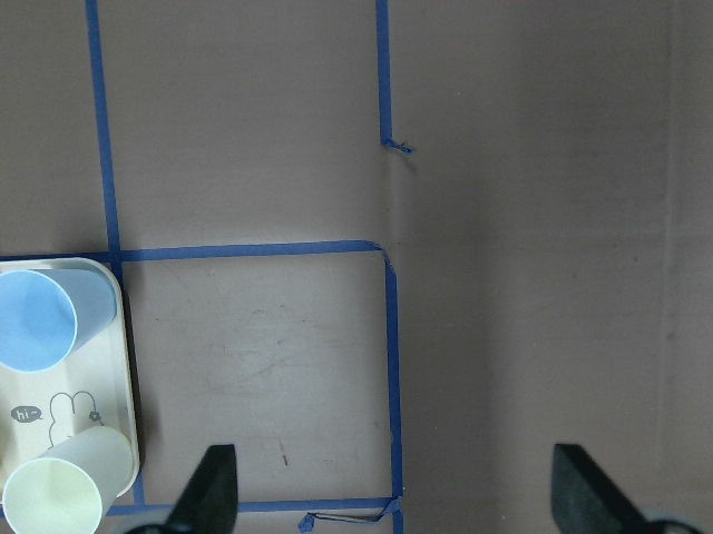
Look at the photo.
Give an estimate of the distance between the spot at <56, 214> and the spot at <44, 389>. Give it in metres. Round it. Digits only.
0.16
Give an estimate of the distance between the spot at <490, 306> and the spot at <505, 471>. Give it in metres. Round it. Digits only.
0.15
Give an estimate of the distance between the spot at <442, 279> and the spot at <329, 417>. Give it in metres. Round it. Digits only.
0.16
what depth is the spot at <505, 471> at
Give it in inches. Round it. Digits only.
19
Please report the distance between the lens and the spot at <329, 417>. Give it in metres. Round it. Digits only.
0.47
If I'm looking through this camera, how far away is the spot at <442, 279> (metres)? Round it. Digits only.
0.45
